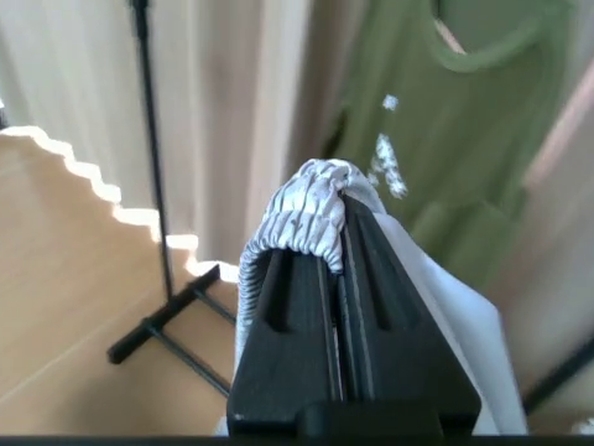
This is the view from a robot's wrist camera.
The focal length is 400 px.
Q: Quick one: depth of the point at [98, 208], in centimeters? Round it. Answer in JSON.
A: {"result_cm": 131}
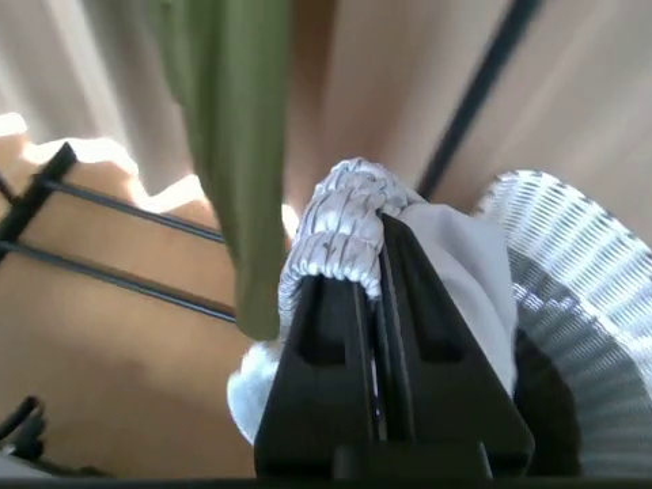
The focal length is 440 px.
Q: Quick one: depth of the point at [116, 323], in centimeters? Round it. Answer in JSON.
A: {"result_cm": 81}
